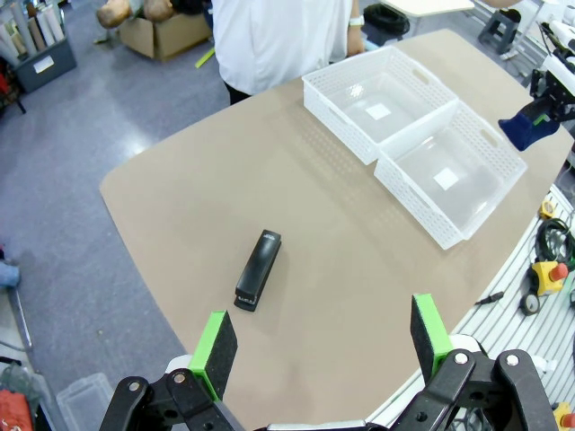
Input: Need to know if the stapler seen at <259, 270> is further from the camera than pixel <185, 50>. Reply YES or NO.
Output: NO
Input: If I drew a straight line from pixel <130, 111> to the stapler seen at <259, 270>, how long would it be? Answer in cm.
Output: 188.6 centimeters
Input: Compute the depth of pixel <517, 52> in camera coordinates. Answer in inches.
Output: 102.9 inches
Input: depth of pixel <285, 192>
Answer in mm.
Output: 561 millimeters
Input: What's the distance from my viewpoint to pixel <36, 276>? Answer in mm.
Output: 1310 millimeters
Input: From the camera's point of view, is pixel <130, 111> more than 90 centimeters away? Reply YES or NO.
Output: YES
